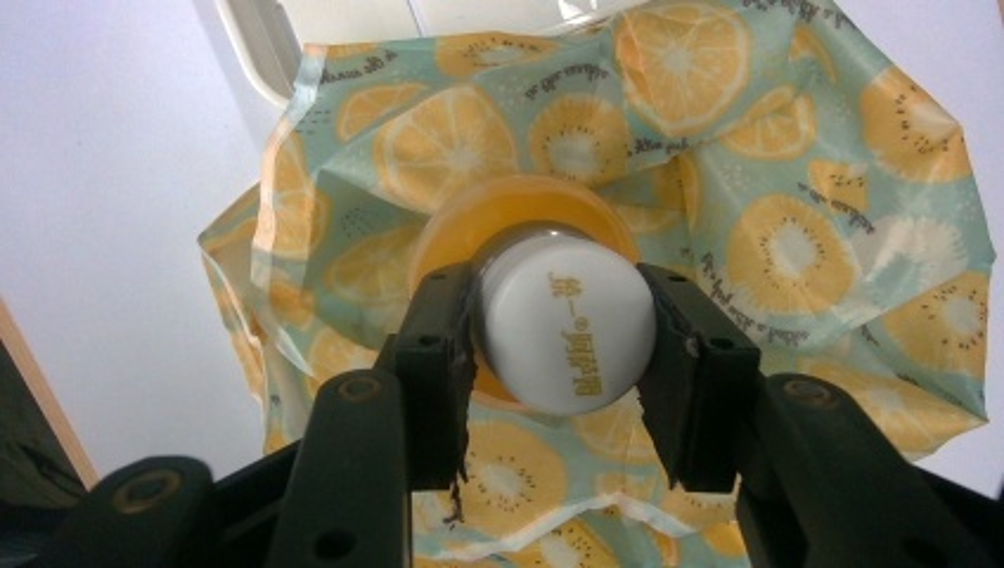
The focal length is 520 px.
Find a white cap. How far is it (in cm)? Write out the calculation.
Location: (567, 297)
Edges: (568, 237), (568, 412)
Size in the image = 412 - 237 = 175 px
Physical size: about 3.1 cm
Distance = focal length * physical size / size in the image = 520 * 3.1 / 175 = 9.2 cm
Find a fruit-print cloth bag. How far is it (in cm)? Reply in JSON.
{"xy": [725, 112], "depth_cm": 19.2}
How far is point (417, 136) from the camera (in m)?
0.160
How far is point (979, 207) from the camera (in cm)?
17.6
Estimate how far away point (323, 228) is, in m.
0.184
